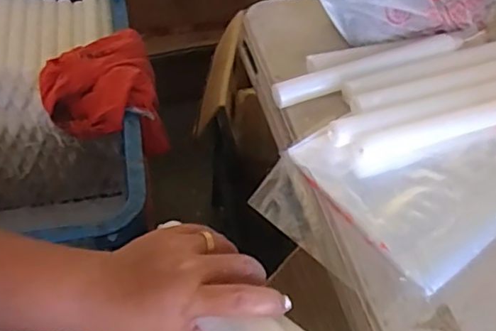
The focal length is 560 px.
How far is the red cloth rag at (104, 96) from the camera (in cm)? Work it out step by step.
Edges: (39, 91), (156, 91)
Actual span ≈ 15.4 cm
Span in pixels = 156 - 39 = 117 px
Depth = focal length × actual span / span in pixels = 560 × 15.4 / 117 = 73.7 cm
